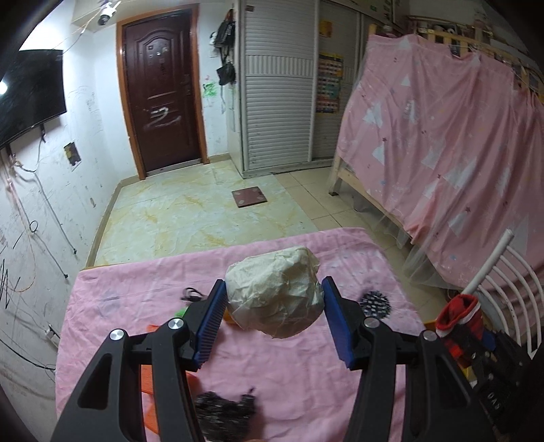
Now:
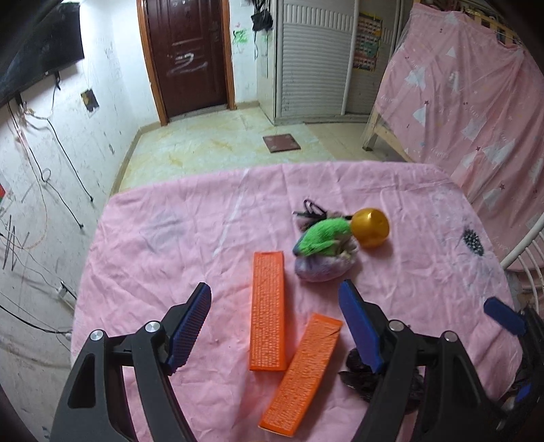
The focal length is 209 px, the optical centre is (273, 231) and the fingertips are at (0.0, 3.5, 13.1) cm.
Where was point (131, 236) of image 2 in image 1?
[90, 304]
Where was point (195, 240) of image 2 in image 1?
[125, 312]
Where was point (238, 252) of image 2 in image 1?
[146, 322]
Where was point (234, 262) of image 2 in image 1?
[143, 328]
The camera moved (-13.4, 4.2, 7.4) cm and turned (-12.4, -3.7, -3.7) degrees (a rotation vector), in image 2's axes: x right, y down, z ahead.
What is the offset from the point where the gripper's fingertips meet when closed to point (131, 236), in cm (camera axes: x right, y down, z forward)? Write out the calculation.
In image 1: (90, 304)
Lens distortion: too large to triangulate
Depth by eye ~ 19.6 cm
Right of the camera ~ -16.0 cm
Down from the camera ~ 0.5 cm
From the fingertips = (right, down, depth) - fingertips = (-16.0, 0.5, 19.6) - (0.0, 3.5, 13.1) = (-16.0, -3.0, 6.5) cm
Between the fingers? no
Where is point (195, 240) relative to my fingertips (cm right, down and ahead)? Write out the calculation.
In image 1: (125, 312)
Lens distortion: too large to triangulate
Depth by eye ~ 19.7 cm
Right of the camera ~ -7.7 cm
Down from the camera ~ 0.8 cm
From the fingertips = (right, down, depth) - fingertips = (-7.7, 0.8, 19.7) - (0.0, 3.5, 13.1) = (-7.7, -2.7, 6.6) cm
Between the fingers? no
